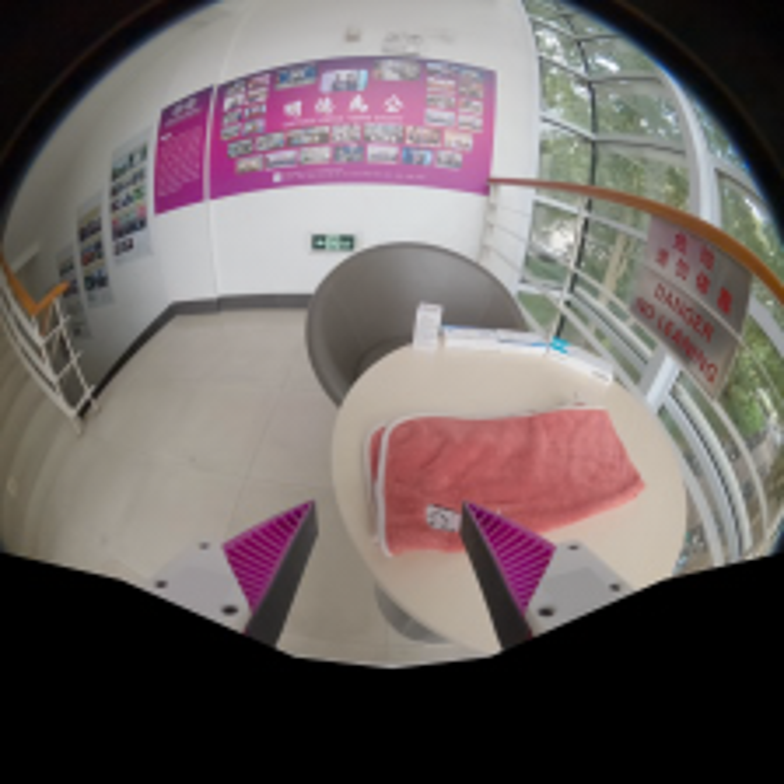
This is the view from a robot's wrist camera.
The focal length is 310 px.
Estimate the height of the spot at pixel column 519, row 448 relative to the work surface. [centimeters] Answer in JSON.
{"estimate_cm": 2.3}

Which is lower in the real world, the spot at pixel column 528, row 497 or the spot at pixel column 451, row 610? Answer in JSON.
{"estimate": "spot at pixel column 451, row 610"}

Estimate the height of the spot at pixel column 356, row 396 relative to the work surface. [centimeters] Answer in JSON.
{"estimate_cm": 0.0}

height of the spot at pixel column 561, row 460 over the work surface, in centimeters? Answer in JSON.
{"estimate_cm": 2.1}

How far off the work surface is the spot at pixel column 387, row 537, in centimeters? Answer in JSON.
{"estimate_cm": 3.0}

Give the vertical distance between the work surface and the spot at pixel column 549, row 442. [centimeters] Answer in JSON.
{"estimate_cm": 2.4}

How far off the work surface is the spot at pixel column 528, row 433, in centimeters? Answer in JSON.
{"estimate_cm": 2.5}

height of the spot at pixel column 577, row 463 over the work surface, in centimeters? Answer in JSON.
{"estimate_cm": 2.0}

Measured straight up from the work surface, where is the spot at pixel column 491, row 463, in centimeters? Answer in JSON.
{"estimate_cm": 2.3}

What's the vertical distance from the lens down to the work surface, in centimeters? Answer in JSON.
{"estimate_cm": 28.5}

